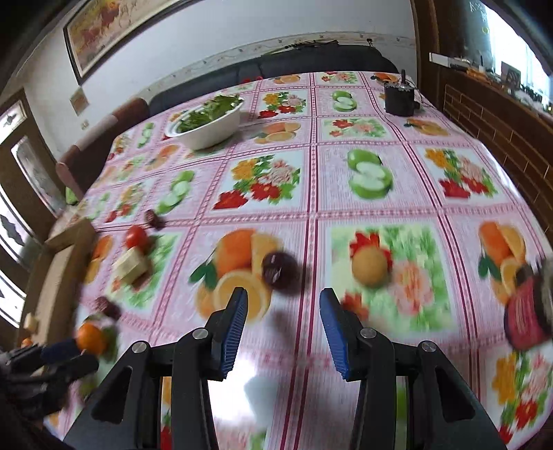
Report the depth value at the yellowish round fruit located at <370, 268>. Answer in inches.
Approximately 5.0 inches.
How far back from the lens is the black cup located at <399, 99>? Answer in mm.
Approximately 267 millimetres.
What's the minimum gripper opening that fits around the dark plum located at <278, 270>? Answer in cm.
Approximately 2.5 centimetres.
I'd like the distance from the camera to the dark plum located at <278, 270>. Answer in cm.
Approximately 13.6 centimetres.
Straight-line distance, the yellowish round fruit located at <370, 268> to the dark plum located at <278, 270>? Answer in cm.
Approximately 5.9 centimetres.
